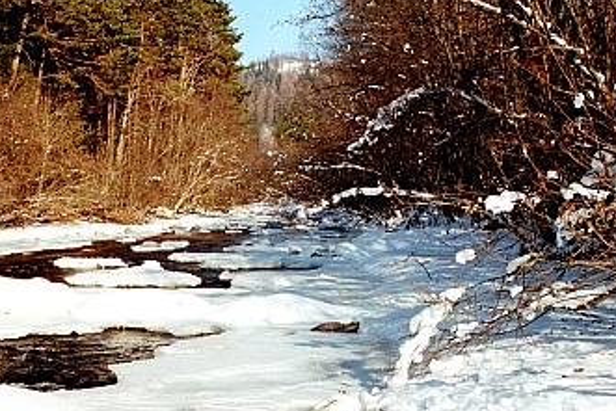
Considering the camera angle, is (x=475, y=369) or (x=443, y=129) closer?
(x=475, y=369)

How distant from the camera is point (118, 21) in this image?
33518 millimetres

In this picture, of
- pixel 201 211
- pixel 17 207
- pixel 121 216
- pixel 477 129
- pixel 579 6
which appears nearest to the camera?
pixel 579 6

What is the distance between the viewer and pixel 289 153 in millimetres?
27209

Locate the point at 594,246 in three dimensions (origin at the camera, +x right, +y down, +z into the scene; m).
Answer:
(2.02, 0.29, 5.94)

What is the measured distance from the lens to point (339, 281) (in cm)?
1368

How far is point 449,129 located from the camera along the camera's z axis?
10.4m

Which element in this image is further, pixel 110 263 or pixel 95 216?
pixel 95 216

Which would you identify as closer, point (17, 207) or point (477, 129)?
point (477, 129)

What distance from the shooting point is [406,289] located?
1162 centimetres

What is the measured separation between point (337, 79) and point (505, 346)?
14.4m

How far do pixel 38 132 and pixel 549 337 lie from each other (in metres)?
23.6

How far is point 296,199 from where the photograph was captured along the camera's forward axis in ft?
87.5

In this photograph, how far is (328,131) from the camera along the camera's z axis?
2138 cm

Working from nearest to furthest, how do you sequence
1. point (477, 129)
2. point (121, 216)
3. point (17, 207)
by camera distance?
point (477, 129), point (17, 207), point (121, 216)

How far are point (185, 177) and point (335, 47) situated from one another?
2159 cm

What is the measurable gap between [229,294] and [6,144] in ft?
55.9

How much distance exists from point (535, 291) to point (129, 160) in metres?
30.0

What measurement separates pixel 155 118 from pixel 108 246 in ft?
50.4

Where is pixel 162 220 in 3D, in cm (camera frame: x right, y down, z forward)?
(-615, 63, 3392)

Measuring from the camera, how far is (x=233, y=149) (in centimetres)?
3991

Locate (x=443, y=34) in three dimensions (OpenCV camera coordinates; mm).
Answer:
(1566, -1988, 9621)

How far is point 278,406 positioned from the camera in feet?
20.8
